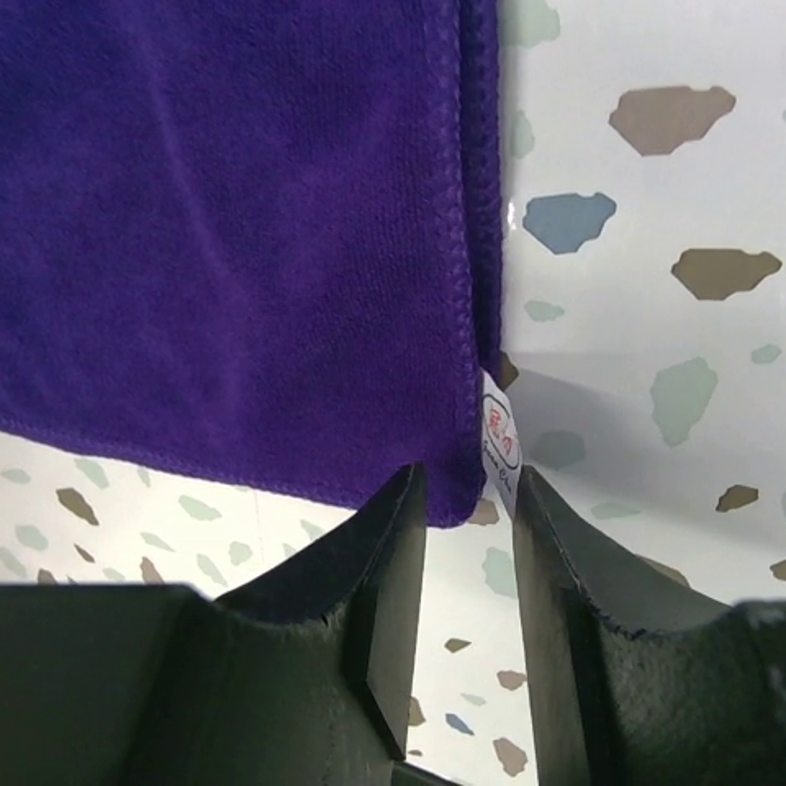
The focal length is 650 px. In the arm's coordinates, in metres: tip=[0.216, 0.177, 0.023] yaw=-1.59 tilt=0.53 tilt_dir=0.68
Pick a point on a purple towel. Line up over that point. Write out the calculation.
Purple towel: at (218, 212)
Where the gripper would land: (477, 465)
Offset right in the picture ≈ -0.062 m
Offset up in the picture ≈ 0.056 m
Picture right, in the arm's axes = (cos(yaw), sin(yaw)) = (cos(-1.59), sin(-1.59)) = (-0.019, -1.000)
Picture up, in the arm's axes = (-sin(yaw), cos(yaw)) = (1.000, -0.019)
Move = offset right · picture right + offset up · picture up = -0.062 · (-0.019, -1.000) + 0.056 · (1.000, -0.019) = (0.057, 0.061) m
Target = tip + move = (0.216, 0.177) + (0.057, 0.061) = (0.273, 0.238) m
Length of the move = √(0.057² + 0.061²) = 0.083 m
Lined up before the move (within 0.02 m)? 0.083 ≥ 0.02, so no
